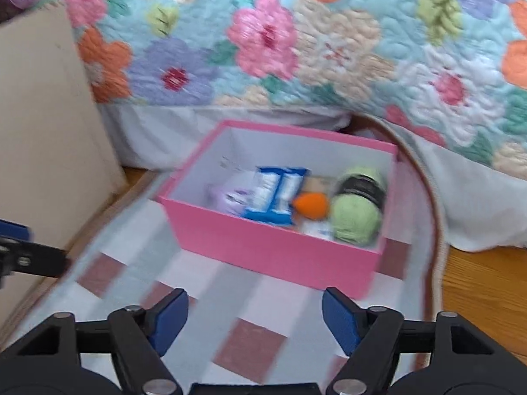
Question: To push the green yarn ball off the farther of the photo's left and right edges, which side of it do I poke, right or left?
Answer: right

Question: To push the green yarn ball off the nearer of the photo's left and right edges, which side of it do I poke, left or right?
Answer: left

